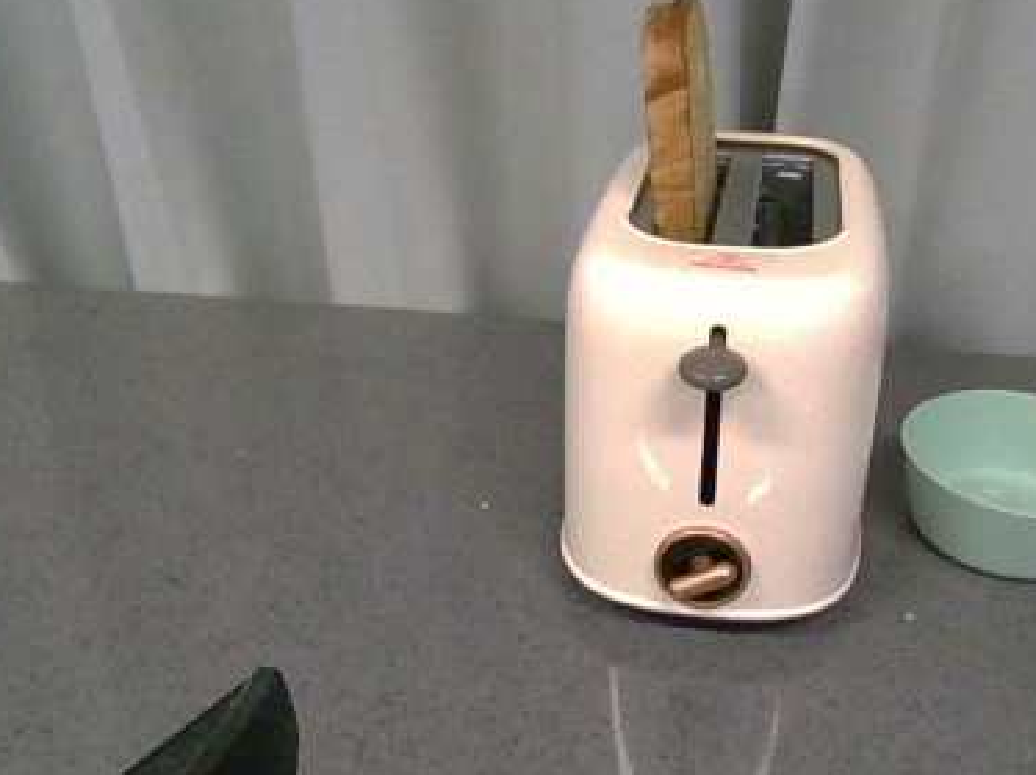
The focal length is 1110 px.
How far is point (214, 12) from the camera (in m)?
0.701
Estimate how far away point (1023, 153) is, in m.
0.673
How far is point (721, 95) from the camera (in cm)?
66.7
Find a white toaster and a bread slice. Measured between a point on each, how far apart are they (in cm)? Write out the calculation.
White toaster: at (724, 355), depth ≈ 39.0 cm
Bread slice: at (674, 31), depth ≈ 44.2 cm
Gap in the image plane ≈ 13.7 cm
Depth gap = 44.2 - 39.0 = 5.2 cm
Total distance = √(gap in the image plane² + depth gap²) = √(13.7² + 5.2²) = 14.7 cm
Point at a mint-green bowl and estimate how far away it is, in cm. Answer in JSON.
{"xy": [1026, 482], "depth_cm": 58.8}
